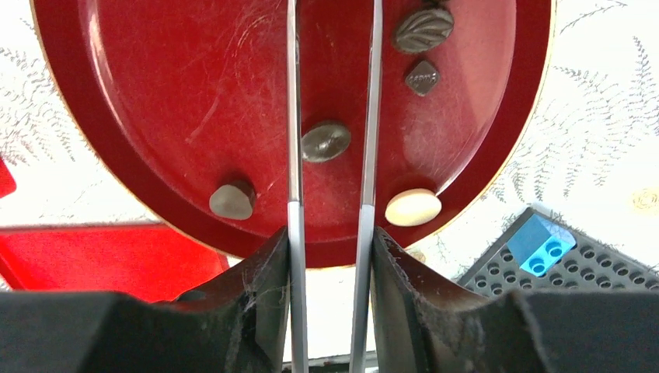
[request] Which of the two, point (475, 67) or point (338, 224), is further from the camera?
A) point (338, 224)
B) point (475, 67)
[reply] A
[request] At what distance from the camera does point (269, 176) appear?
A) 0.261 m
B) 0.086 m
C) 0.150 m
[reply] A
[request] What's the length of the vector from point (563, 251) to point (338, 224)?
A) 0.440 m
B) 0.224 m
C) 0.159 m
D) 0.314 m
[reply] C
[request] How far away from the viewer does point (123, 134) sit?
A) 0.642 m
B) 1.020 m
C) 0.404 m
D) 0.254 m
[reply] D
